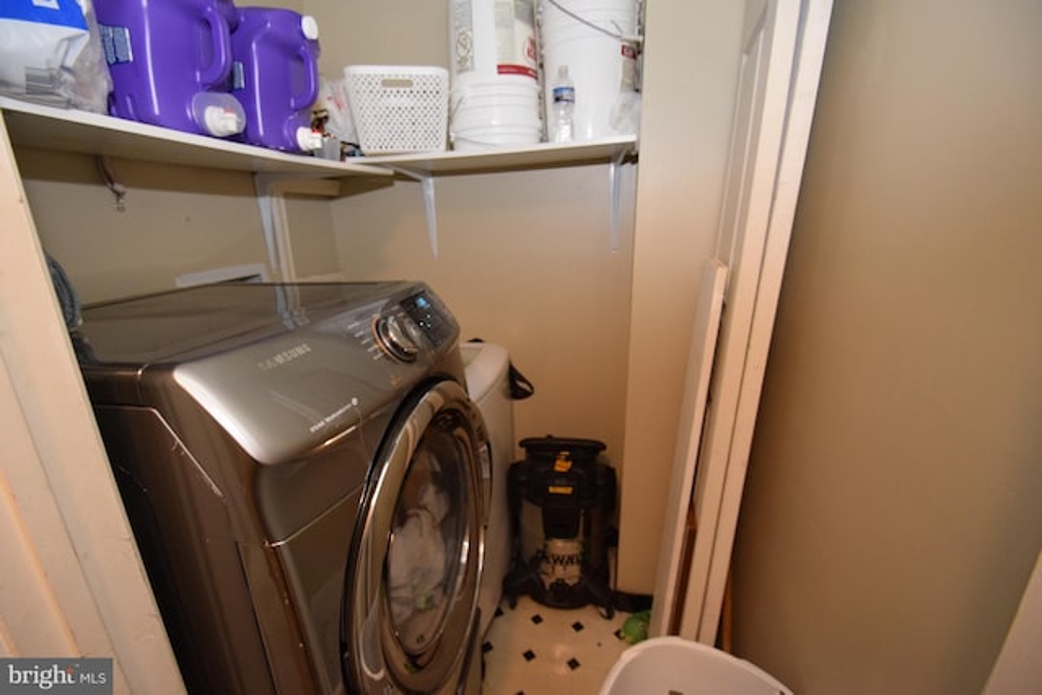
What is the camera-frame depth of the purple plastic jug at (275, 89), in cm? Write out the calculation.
Edges: (274, 7), (275, 150)
Real size across the line of sight ≈ 37.5 cm
Size in the image = √((275 − 274)² + (150 − 7)²) = 143 px
Focal length ≈ 430 px
Depth = focal length × real size / size in the image = 430 × 37.5 / 143 = 112.8 cm
